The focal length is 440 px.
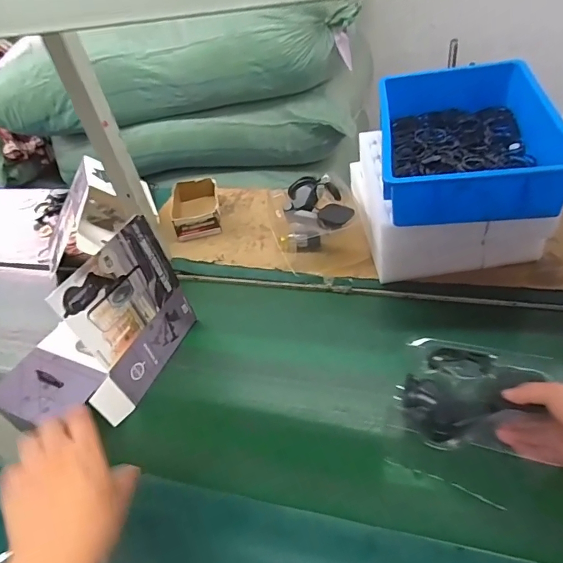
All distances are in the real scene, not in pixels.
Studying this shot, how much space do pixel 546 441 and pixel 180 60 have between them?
1623 mm

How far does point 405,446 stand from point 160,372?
414mm

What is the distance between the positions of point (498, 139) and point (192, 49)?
3.790 feet

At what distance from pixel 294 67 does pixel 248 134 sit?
1.136ft

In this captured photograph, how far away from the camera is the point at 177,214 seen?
111.3 centimetres

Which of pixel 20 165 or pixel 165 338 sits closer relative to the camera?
pixel 165 338

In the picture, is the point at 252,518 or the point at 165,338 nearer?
the point at 252,518

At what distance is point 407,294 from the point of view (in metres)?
0.798

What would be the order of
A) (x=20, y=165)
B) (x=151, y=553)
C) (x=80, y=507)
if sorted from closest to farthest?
(x=80, y=507), (x=151, y=553), (x=20, y=165)

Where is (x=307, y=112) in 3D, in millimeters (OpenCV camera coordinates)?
(98, -621, 1683)

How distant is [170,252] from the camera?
990mm

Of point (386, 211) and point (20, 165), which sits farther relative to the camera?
point (20, 165)

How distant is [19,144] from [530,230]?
232.0 centimetres

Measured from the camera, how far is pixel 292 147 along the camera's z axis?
1.756 metres

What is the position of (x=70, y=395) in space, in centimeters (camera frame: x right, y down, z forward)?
(-30.6, 16.6, 63.0)

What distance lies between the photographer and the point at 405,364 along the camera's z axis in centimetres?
72.5

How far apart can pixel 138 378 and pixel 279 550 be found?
0.334m

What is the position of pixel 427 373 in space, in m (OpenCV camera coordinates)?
(0.198, 0.126, 0.588)

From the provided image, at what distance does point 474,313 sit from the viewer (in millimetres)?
776

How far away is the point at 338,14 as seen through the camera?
1465mm

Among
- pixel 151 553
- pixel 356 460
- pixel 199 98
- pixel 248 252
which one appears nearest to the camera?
pixel 151 553

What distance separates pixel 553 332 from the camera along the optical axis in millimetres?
738

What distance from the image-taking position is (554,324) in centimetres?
73.5
